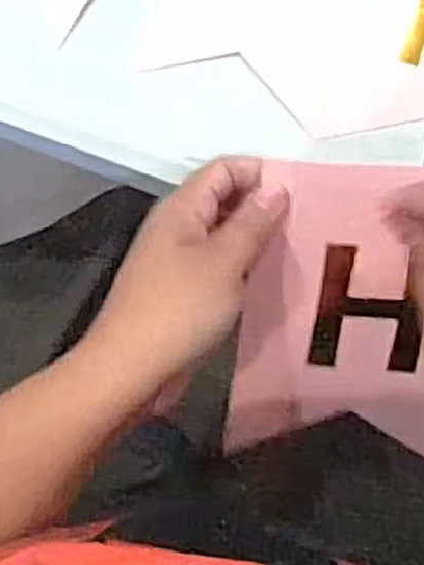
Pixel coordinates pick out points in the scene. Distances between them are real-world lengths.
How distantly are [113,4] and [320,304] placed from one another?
0.230 metres

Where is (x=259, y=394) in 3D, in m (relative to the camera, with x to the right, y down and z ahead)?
(0.023, 0.054, 0.427)

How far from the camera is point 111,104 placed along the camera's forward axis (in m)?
0.489

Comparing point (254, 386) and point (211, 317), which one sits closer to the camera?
point (211, 317)

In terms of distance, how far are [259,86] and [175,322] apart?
210mm

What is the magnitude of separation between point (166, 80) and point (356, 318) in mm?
186

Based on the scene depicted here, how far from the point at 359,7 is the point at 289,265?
200 millimetres

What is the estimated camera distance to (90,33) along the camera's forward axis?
1.612ft

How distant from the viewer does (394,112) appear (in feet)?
1.626

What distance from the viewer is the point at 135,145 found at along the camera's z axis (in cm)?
48.7

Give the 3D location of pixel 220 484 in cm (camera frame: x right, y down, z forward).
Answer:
(0.4, 10.9, 47.1)

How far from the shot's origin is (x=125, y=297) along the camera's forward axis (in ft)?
1.114

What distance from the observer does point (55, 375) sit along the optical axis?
33.0 cm

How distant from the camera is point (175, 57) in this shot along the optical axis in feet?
1.614

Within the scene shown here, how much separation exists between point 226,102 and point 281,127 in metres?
0.036

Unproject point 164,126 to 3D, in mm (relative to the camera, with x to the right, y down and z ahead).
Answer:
(-28, -94, 488)

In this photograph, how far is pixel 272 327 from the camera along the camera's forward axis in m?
0.410

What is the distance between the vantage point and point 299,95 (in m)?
0.492

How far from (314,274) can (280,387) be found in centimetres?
6.4
